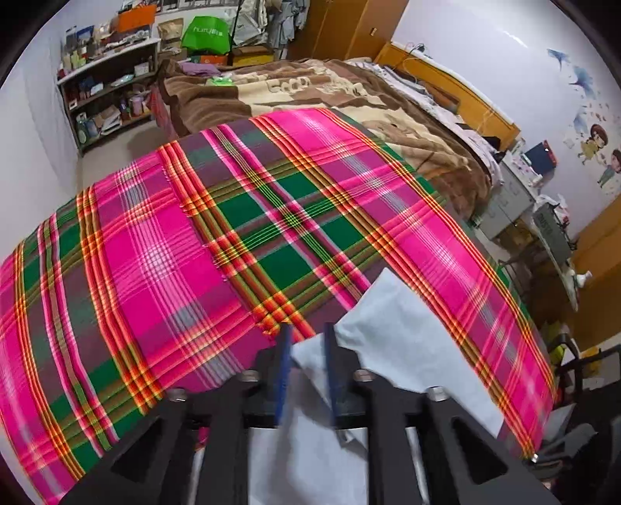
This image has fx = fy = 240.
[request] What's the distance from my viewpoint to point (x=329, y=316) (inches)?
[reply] 8.2 inches from the camera.
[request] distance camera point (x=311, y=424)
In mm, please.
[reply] Around 153 millimetres.
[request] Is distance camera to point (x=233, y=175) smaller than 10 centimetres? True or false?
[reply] false
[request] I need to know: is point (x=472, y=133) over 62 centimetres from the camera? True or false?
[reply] true
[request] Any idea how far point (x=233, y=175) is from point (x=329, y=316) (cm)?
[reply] Best guess: 19.4 centimetres.
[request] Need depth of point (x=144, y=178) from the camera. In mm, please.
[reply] The depth is 227 millimetres.
